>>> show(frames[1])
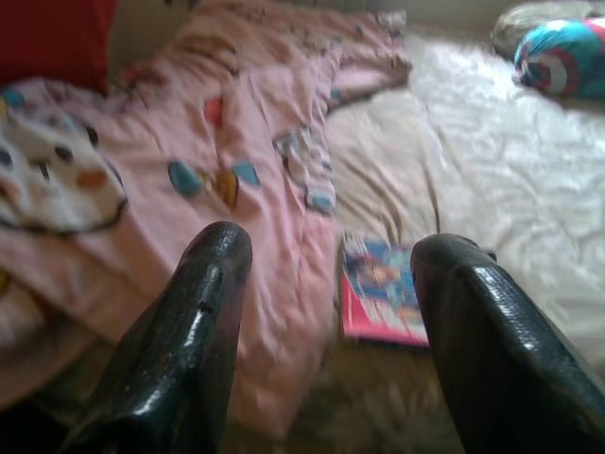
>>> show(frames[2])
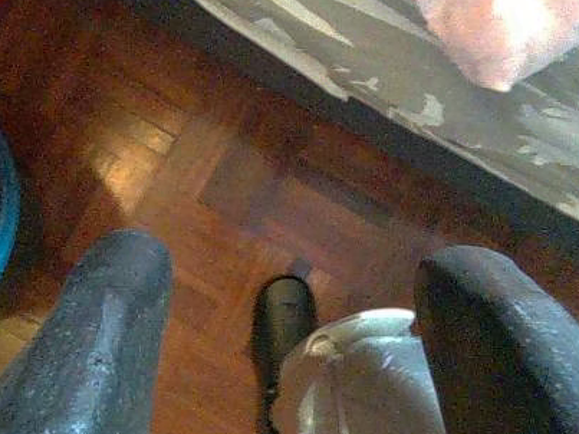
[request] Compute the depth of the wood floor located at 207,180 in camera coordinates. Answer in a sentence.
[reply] Along the camera's viewing axis, the wood floor located at 207,180 is 644 mm out.
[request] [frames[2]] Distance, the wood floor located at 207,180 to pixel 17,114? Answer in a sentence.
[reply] The direct distance between the wood floor located at 207,180 and pixel 17,114 works out to 219 mm.
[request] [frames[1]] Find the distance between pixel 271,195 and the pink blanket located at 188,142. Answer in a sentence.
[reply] The distance from pixel 271,195 to the pink blanket located at 188,142 is 147 mm.
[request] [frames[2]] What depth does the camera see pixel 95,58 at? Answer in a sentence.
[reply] Pixel 95,58 lies at roughly 632 mm from the camera.
